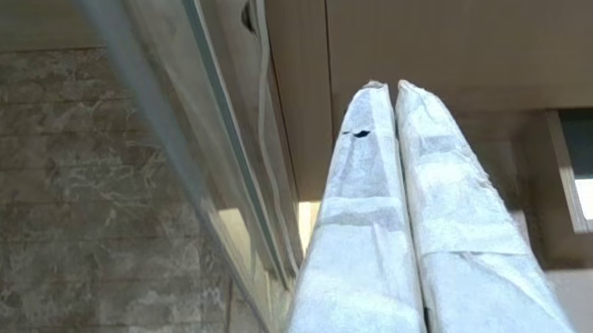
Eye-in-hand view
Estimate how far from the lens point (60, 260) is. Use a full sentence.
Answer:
From where the picture was taken, point (60, 260) is about 106.5 cm away.
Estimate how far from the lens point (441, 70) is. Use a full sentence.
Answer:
From where the picture was taken, point (441, 70) is about 62.0 cm away.
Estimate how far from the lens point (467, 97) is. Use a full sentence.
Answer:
From where the picture was taken, point (467, 97) is about 67.6 cm away.
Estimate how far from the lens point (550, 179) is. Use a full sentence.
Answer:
From where the picture was taken, point (550, 179) is about 73.9 cm away.
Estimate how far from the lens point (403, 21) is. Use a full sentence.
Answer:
From where the picture was taken, point (403, 21) is about 54.8 cm away.
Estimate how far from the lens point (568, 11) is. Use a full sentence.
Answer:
From where the picture was taken, point (568, 11) is about 53.4 cm away.
